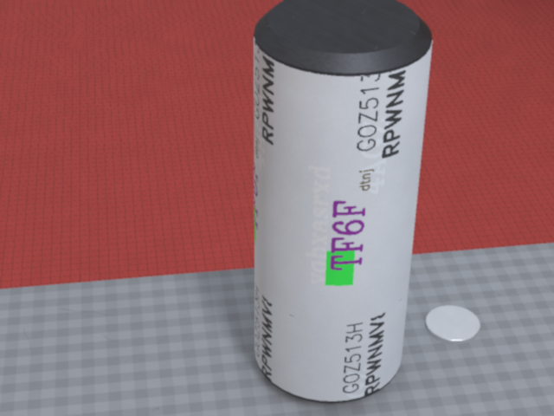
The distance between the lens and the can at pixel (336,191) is 0.326 metres.
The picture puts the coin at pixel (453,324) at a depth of 0.413 metres.
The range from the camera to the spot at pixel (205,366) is 0.395 metres.
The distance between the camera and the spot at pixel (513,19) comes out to 2.194 metres.
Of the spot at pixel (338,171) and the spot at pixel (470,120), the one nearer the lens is the spot at pixel (338,171).
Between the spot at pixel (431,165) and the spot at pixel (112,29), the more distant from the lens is the spot at pixel (112,29).
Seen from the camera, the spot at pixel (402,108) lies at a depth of 0.317 metres.
